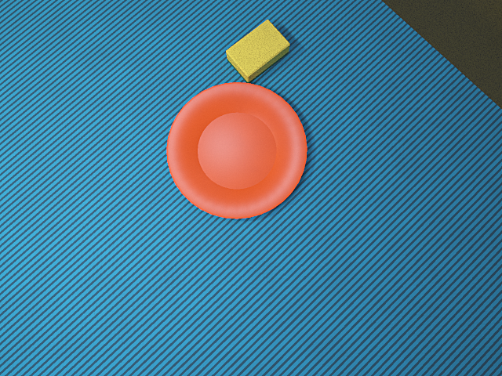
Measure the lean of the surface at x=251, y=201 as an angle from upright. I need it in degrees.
79
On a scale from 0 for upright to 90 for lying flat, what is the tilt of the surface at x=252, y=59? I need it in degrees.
90
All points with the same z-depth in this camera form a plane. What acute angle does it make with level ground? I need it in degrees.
8
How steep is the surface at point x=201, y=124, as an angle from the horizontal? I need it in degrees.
19
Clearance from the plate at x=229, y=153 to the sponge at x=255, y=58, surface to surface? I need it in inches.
0.2
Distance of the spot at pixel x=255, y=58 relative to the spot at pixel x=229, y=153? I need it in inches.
6.4
